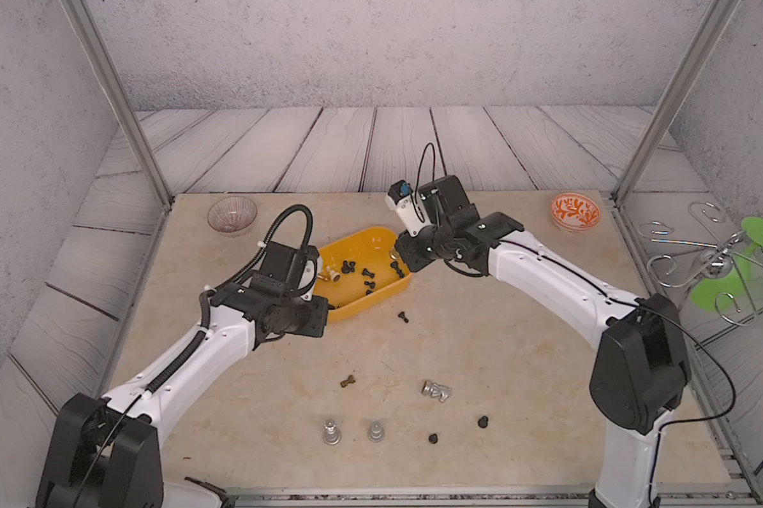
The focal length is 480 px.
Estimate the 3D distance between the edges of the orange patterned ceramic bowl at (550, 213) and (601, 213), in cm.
11.3
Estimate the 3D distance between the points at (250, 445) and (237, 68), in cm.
73.9
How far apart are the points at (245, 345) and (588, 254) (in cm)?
85.6
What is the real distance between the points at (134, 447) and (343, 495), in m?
0.51
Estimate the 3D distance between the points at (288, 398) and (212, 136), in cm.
62.4
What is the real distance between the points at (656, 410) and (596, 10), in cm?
75.1
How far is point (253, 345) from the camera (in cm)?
60.4
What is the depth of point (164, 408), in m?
0.46
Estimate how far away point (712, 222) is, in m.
0.79
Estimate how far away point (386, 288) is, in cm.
98.6
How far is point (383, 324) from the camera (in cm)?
100.3
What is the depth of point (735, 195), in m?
0.90
